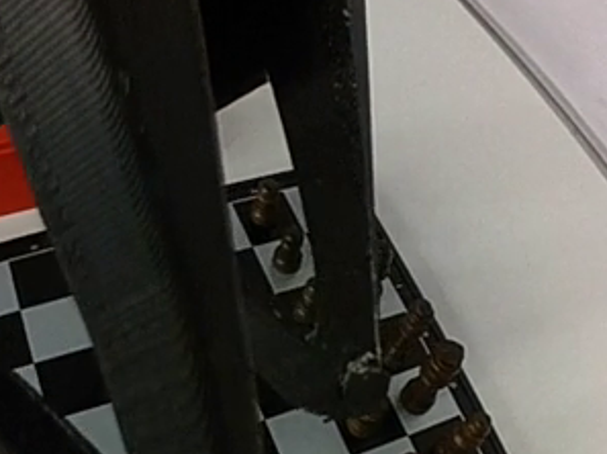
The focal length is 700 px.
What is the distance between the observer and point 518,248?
438 mm

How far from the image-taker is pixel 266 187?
38.8 cm

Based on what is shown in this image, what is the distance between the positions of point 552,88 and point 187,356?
1.923 feet

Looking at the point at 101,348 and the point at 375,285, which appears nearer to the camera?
the point at 101,348

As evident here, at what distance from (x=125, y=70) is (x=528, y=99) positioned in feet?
1.750

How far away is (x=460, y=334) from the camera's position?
390mm

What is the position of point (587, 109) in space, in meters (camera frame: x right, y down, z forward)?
(0.239, -0.103, 0.559)

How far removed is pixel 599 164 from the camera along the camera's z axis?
526 millimetres

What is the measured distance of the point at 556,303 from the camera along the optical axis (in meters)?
0.418

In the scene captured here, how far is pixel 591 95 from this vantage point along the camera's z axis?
552mm

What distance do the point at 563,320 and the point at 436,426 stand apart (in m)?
0.128

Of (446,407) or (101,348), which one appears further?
(446,407)

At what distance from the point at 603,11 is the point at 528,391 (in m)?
0.321

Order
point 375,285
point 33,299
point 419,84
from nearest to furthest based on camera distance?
1. point 375,285
2. point 33,299
3. point 419,84

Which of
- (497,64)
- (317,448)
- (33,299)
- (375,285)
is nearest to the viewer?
(375,285)

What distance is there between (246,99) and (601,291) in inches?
10.58

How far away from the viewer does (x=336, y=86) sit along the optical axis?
0.111 m

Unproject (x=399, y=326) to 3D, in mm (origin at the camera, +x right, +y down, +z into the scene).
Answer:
(46, 47, 334)

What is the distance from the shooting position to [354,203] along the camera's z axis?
11.2 centimetres

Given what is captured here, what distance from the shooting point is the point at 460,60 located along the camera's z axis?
21.62 inches

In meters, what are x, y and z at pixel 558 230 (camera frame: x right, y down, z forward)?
(0.173, -0.001, 0.456)

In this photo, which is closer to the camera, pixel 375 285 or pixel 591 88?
pixel 375 285

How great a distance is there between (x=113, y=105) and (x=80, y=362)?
0.980 ft
